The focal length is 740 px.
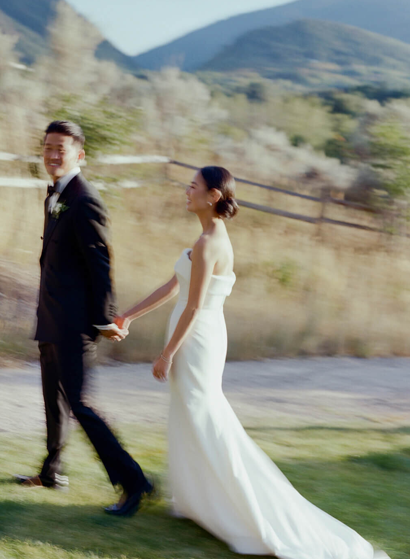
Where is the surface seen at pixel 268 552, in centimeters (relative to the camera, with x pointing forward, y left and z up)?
(304, -26, -112)

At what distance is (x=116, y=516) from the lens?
135 inches

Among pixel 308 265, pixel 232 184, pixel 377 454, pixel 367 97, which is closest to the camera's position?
pixel 232 184

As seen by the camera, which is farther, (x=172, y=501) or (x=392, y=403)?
(x=392, y=403)

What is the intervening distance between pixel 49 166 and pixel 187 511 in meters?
1.66

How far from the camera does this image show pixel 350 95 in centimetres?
1645

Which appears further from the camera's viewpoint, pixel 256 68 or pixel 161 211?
pixel 256 68

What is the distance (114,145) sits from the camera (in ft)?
38.1

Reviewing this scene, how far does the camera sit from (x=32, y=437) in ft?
15.7

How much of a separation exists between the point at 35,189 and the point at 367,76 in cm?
952

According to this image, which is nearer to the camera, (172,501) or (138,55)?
(172,501)

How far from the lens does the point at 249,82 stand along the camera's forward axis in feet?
55.6

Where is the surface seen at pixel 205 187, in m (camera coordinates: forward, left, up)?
(3.15, 0.00, 0.39)

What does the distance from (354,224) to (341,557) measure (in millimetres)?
11034

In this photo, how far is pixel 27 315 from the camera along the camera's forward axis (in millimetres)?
8479

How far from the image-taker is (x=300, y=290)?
38.0 ft

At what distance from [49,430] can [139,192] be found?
9688 mm

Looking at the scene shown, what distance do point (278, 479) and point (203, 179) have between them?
1309mm

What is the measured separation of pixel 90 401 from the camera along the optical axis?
3.32 meters

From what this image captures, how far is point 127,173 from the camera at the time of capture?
12.9 meters

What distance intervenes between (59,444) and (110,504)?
382 mm

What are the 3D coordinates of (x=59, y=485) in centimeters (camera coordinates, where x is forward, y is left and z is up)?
(372, 73, -104)

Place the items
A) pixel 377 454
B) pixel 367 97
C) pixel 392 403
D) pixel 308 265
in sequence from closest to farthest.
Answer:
pixel 377 454
pixel 392 403
pixel 308 265
pixel 367 97
